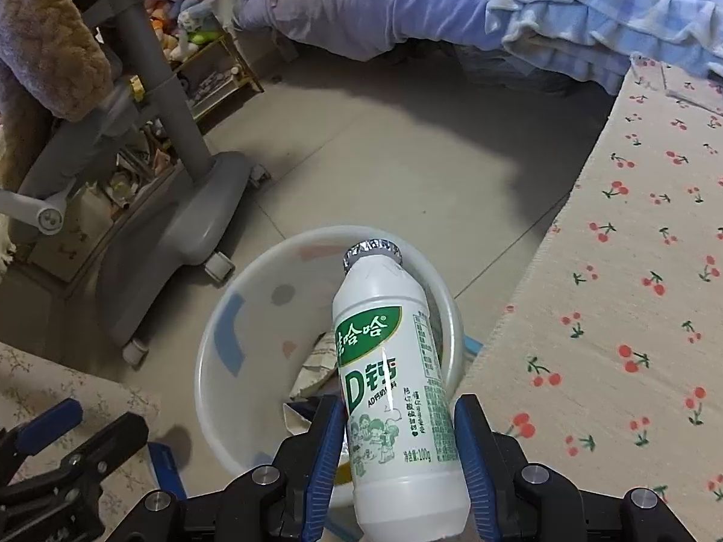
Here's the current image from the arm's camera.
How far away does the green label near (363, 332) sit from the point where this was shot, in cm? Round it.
approximately 12cm
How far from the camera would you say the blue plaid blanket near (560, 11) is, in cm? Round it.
approximately 28cm
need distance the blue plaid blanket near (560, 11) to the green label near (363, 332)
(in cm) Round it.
approximately 41cm
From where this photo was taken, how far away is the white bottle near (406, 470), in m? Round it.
approximately 0.10m
